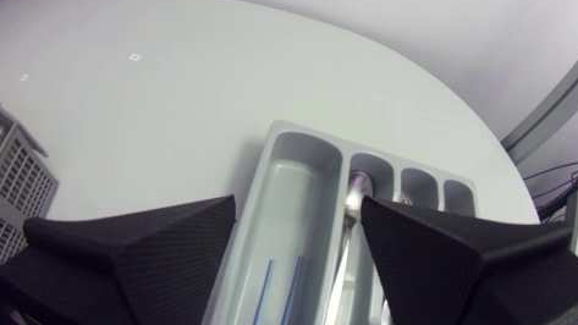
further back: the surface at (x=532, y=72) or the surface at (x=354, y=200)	The surface at (x=532, y=72)
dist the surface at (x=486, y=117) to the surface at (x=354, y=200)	698 mm
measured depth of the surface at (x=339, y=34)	541 mm
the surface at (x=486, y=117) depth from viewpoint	712 mm
